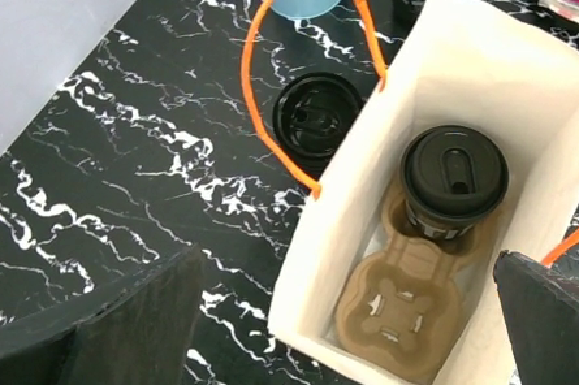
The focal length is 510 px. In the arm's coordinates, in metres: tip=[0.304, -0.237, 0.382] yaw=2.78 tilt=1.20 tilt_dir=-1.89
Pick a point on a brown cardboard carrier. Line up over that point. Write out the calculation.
Brown cardboard carrier: at (398, 321)
Spot straight below the gripper: (385, 339)
Gap right in the image ≈ 0.013 m
Gap up in the image ≈ 0.018 m
Image right, in the arm's axes = (cos(yaw), sin(yaw)) = (cos(2.78), sin(2.78)) = (-0.935, 0.354)
Image up, in the arm's axes = (-sin(yaw), cos(yaw)) = (-0.354, -0.935)
Move = gap right × image right + gap up × image up = 0.013 × (-0.935, 0.354) + 0.018 × (-0.354, -0.935) = (-0.019, -0.012) m
New position = tip + move = (0.304, -0.237) + (-0.019, -0.012) = (0.285, -0.249) m
Distance to move = √((-0.019)² + (-0.012)²) = 0.022 m
Lined up before moving (within 0.02 m)? 0.022 ≥ 0.02, so no
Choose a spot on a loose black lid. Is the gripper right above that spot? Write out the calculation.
Loose black lid: at (315, 115)
Spot straight below the gripper: (385, 339)
Gap right in the image ≈ -0.067 m
Gap up in the image ≈ 0.208 m
Image right, in the arm's axes = (cos(yaw), sin(yaw)) = (cos(2.78), sin(2.78)) = (-0.935, 0.354)
Image up, in the arm's axes = (-sin(yaw), cos(yaw)) = (-0.354, -0.935)
Move = gap right × image right + gap up × image up = -0.067 × (-0.935, 0.354) + 0.208 × (-0.354, -0.935) = (-0.011, -0.218) m
New position = tip + move = (0.304, -0.237) + (-0.011, -0.218) = (0.293, -0.455) m
Distance to move = √((-0.011)² + (-0.218)²) = 0.218 m
Lined up (within 0.02 m)? 0.218 ≥ 0.02, so no
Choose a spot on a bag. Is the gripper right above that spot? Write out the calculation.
Bag: at (532, 95)
Spot straight below the gripper: (385, 339)
Gap right in the image ≈ 0.104 m
Gap up in the image ≈ 0.144 m
Image right, in the arm's axes = (cos(yaw), sin(yaw)) = (cos(2.78), sin(2.78)) = (-0.935, 0.354)
Image up, in the arm's axes = (-sin(yaw), cos(yaw)) = (-0.354, -0.935)
Move = gap right × image right + gap up × image up = 0.104 × (-0.935, 0.354) + 0.144 × (-0.354, -0.935) = (-0.148, -0.098) m
New position = tip + move = (0.304, -0.237) + (-0.148, -0.098) = (0.156, -0.335) m
Distance to move = √((-0.148)² + (-0.098)²) = 0.178 m
Lined up (within 0.02 m)? 0.178 ≥ 0.02, so no
